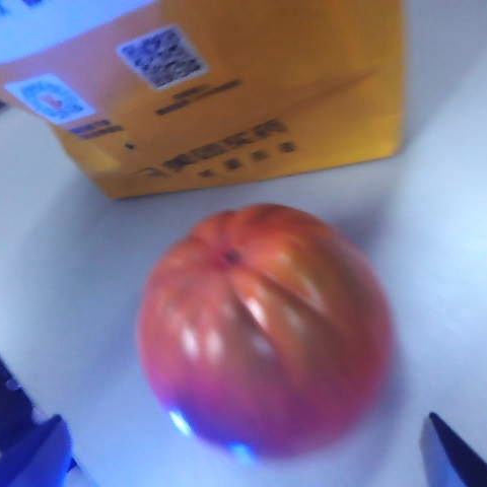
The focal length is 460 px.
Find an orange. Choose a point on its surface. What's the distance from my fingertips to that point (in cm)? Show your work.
Where the fingertips would meet: at (245, 421), depth ≈ 9.6 cm
Orange: at (264, 329), depth ≈ 11.1 cm
Forward = object depth - fingertip depth = 11.1 - 9.6 = 1.5 cm
Right of the fingertips ≈ 0.3 cm
Down from the fingertips ≈ -1.6 cm
Distance = √(forward² + right² + down²) = √(1.5² + 0.3² + (-1.6)²) = 2.2 cm
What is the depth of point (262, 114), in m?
0.169
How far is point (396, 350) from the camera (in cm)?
16.9
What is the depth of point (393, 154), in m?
0.204
